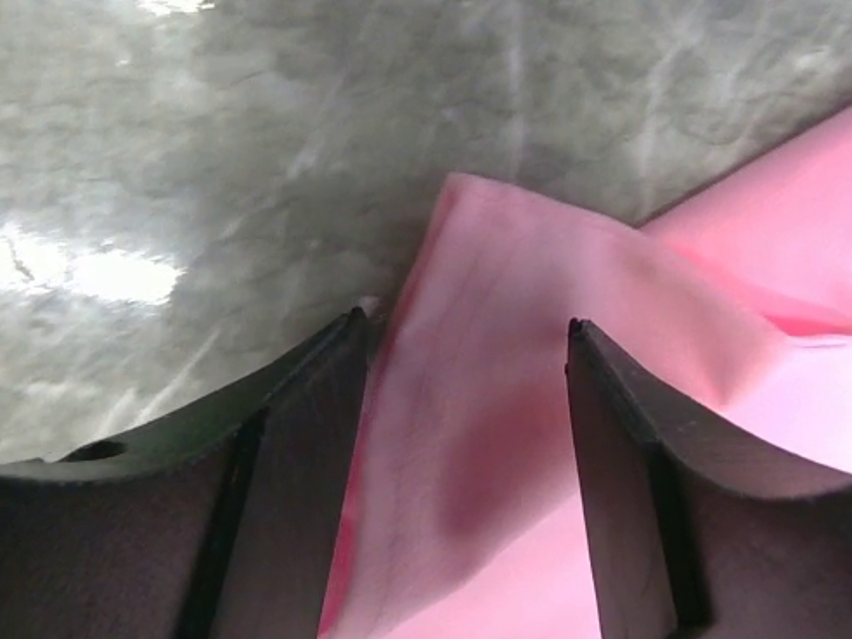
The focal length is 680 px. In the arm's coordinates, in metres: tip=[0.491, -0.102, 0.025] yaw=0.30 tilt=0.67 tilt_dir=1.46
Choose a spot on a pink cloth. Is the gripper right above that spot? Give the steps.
Pink cloth: at (845, 296)
Where the gripper would land: (452, 313)
Offset right in the image ≈ 0.115 m
Offset up in the image ≈ -0.006 m, ignoring height (the point only appears above the landing spot because of the viewpoint)
Image right, in the arm's axes = (cos(yaw), sin(yaw)) = (cos(0.30), sin(0.30)) = (0.955, 0.296)
Image up, in the arm's axes = (-sin(yaw), cos(yaw)) = (-0.296, 0.955)
Move = offset right · image right + offset up · image up = 0.115 · (0.955, 0.296) + (-0.006) · (-0.296, 0.955) = (0.112, 0.028) m
Target = tip + move = (0.491, -0.102) + (0.112, 0.028) = (0.603, -0.074) m
Distance to move = √(0.112² + 0.028²) = 0.115 m
Lined up (within 0.02 m)? 0.115 ≥ 0.02, so no
